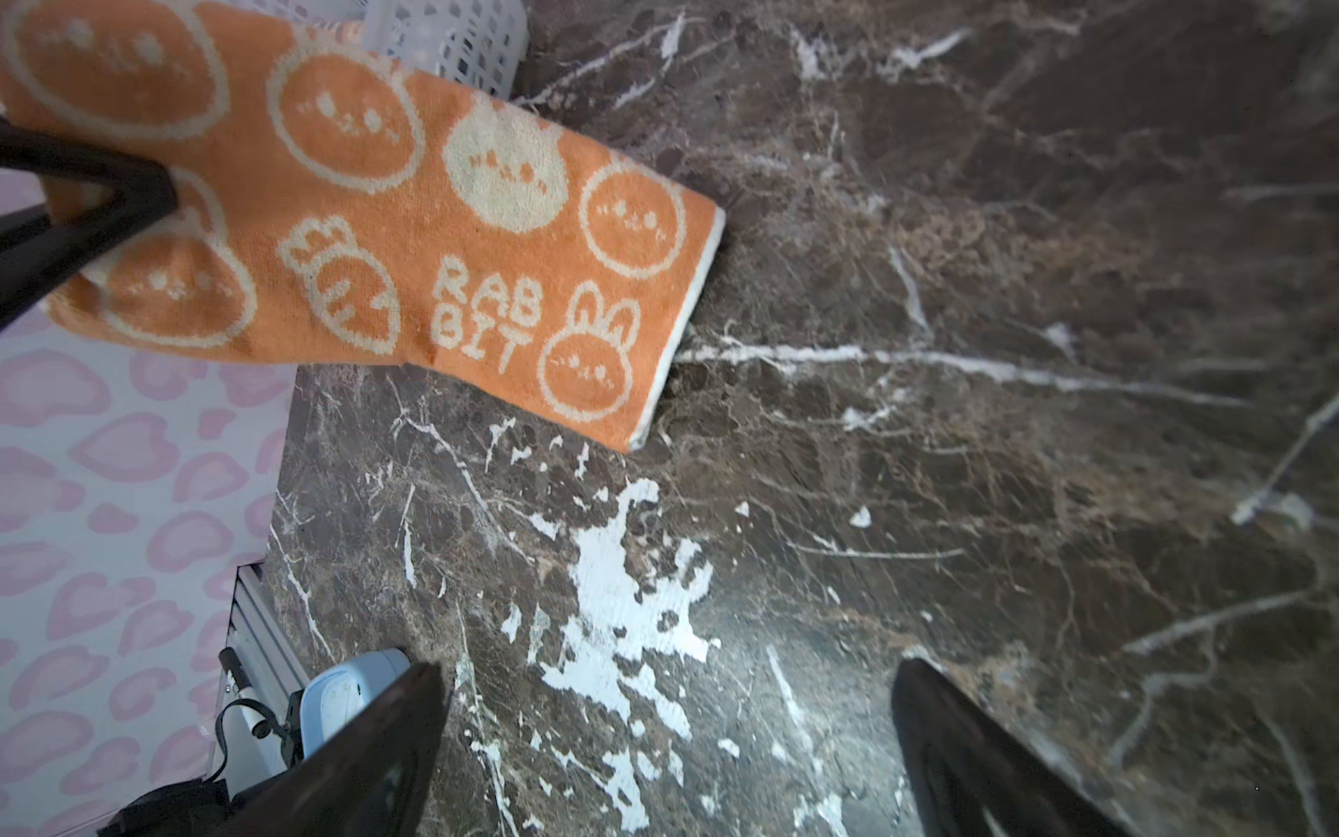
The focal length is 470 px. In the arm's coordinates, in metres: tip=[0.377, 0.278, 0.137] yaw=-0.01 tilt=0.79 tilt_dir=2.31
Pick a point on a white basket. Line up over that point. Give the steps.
White basket: at (462, 39)
Going straight down, the gripper lands at: (830, 568)
Gap right in the picture ≈ -0.188 m
Gap up in the picture ≈ 0.275 m
Picture right, in the arm's axes = (cos(yaw), sin(yaw)) = (cos(-0.01), sin(-0.01)) = (1.000, -0.010)
Picture up, in the arm's axes = (-sin(yaw), cos(yaw)) = (0.010, 1.000)
Move = gap right * picture right + gap up * picture up = -0.188 * (1.000, -0.010) + 0.275 * (0.010, 1.000) = (-0.185, 0.277) m
Goal = tip + move = (0.377, 0.278) + (-0.185, 0.277) = (0.192, 0.555) m
Distance to move = sqrt((-0.185)^2 + 0.277^2) = 0.333 m
Lined up before the move (within 0.02 m)? 0.333 >= 0.02, so no
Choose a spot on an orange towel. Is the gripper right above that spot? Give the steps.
Orange towel: at (397, 222)
Going straight down, the gripper lands at: (830, 568)
Gap right in the picture ≈ -0.147 m
Gap up in the picture ≈ 0.139 m
Picture right, in the arm's axes = (cos(yaw), sin(yaw)) = (cos(-0.01), sin(-0.01)) = (1.000, -0.010)
Picture up, in the arm's axes = (-sin(yaw), cos(yaw)) = (0.010, 1.000)
Move = gap right * picture right + gap up * picture up = -0.147 * (1.000, -0.010) + 0.139 * (0.010, 1.000) = (-0.146, 0.140) m
Goal = tip + move = (0.377, 0.278) + (-0.146, 0.140) = (0.231, 0.418) m
Distance to move = sqrt((-0.146)^2 + 0.140^2) = 0.202 m
Lined up (within 0.02 m)? 0.202 >= 0.02, so no
